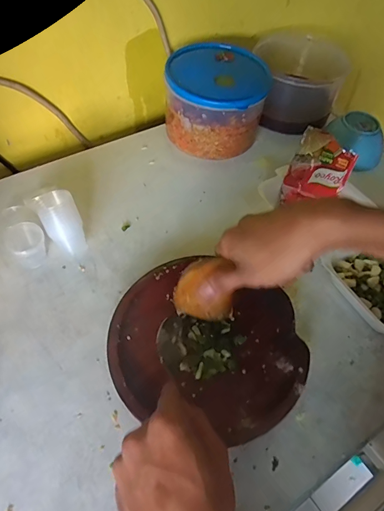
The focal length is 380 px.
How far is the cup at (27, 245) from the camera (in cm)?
44.0
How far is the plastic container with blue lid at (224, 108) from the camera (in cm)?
56.6
